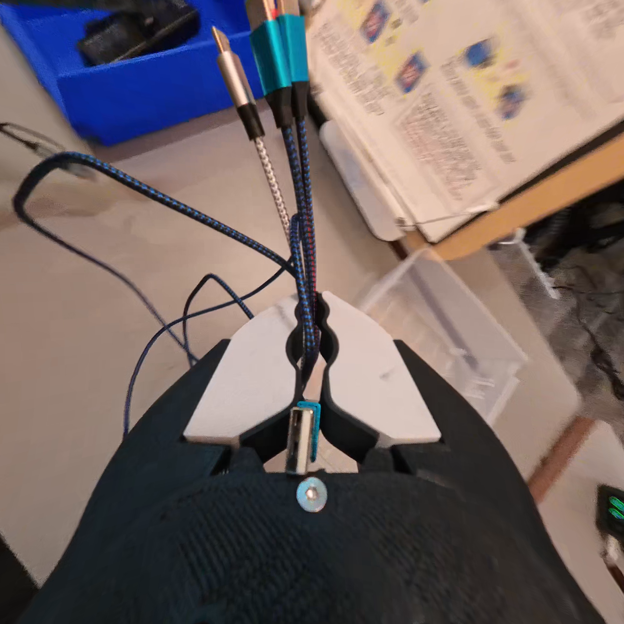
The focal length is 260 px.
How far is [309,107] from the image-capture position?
43.8 centimetres

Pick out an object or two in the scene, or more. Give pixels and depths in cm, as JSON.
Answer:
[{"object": "silver-shelled plug", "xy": [236, 84], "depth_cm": 8.1}]

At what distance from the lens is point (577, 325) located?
60.05 inches

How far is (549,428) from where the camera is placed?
0.47 meters

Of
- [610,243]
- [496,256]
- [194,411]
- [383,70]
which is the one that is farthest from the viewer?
[610,243]

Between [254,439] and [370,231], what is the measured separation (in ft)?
1.37

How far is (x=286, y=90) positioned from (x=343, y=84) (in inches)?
11.75

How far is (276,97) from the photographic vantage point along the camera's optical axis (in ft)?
0.27

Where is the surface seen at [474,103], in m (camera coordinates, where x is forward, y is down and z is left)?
(0.253, -0.202, -0.157)

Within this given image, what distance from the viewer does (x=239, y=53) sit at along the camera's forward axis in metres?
0.32

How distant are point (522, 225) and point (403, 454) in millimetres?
318

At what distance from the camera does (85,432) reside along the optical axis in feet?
0.96

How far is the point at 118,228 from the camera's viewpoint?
0.33 meters

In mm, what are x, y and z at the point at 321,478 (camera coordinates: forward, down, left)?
(52, 33, -2)

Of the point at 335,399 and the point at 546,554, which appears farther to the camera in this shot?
the point at 335,399

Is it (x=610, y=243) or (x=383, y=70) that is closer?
(x=383, y=70)

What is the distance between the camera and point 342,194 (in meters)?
0.43

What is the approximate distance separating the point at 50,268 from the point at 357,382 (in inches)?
15.68
